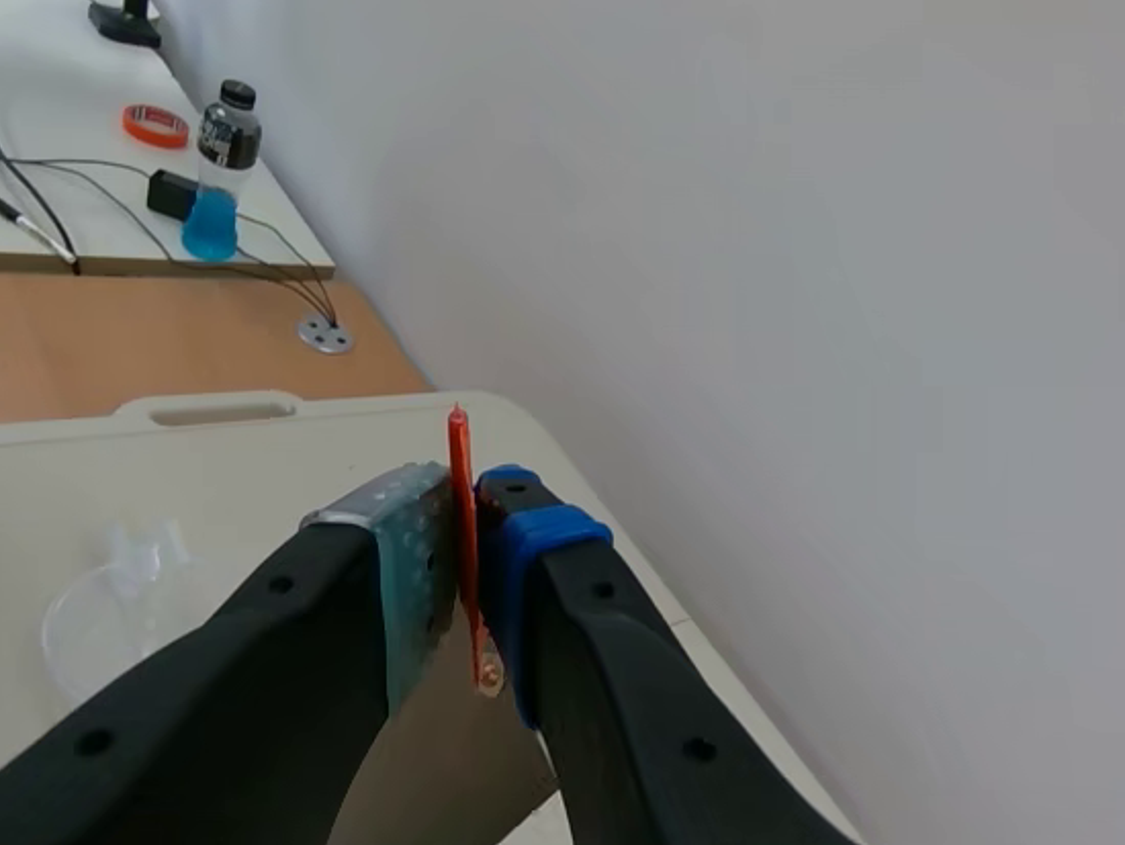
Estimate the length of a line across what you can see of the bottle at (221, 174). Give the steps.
True span ≈ 22.5 cm
Edges: (205, 257), (240, 83)
Apparent span = √((240 - 205)² + (257 - 83)²) = 177 px
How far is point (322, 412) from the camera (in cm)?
62.2
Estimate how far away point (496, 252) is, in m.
0.930
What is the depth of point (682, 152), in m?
0.728
